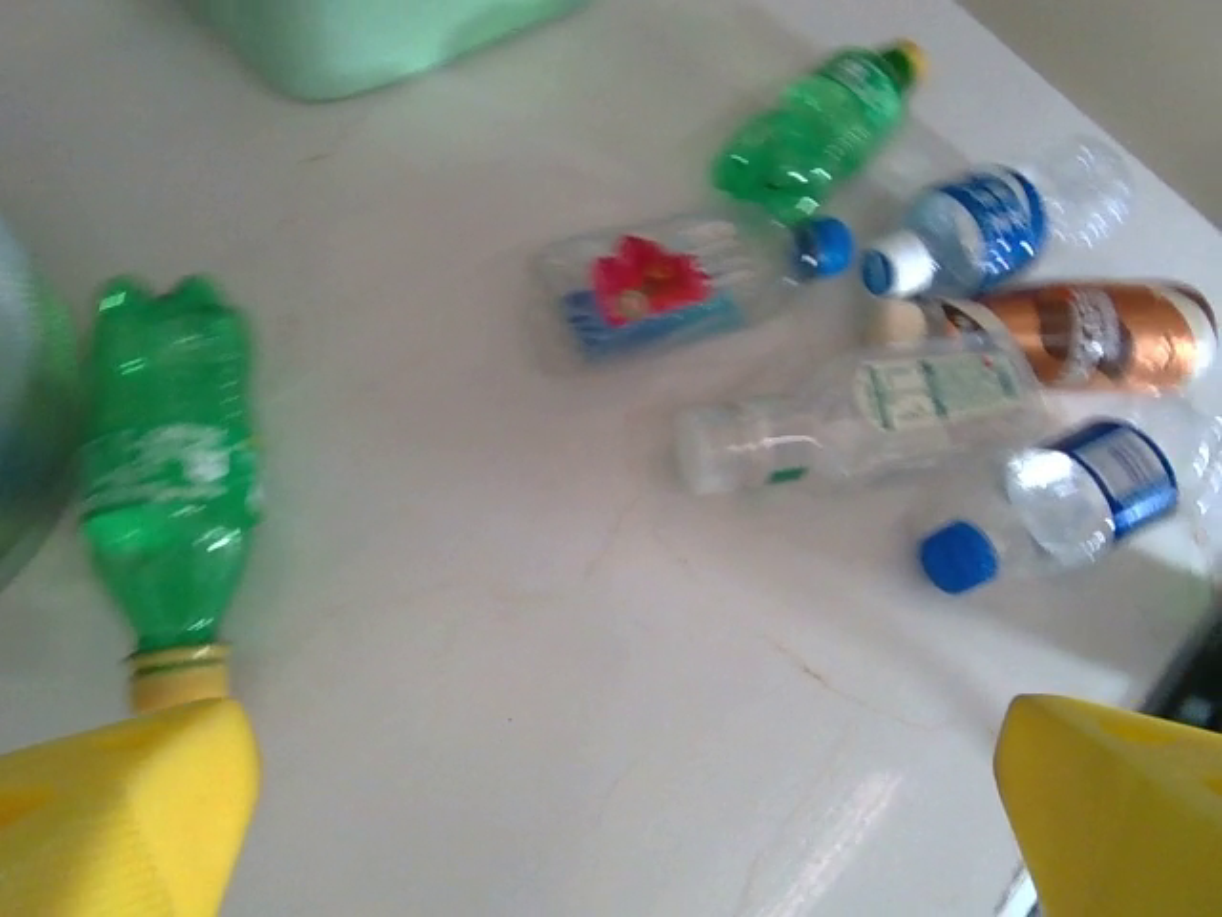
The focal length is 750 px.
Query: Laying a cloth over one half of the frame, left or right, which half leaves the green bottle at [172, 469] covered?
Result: left
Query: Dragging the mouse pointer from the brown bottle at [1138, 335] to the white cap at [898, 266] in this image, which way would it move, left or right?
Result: left
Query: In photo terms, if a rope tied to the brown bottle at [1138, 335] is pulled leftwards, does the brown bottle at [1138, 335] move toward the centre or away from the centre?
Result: toward the centre
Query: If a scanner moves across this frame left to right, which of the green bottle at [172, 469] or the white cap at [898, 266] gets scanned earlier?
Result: the green bottle
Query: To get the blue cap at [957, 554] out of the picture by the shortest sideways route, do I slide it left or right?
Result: right
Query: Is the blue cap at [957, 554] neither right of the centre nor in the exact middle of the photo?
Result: no
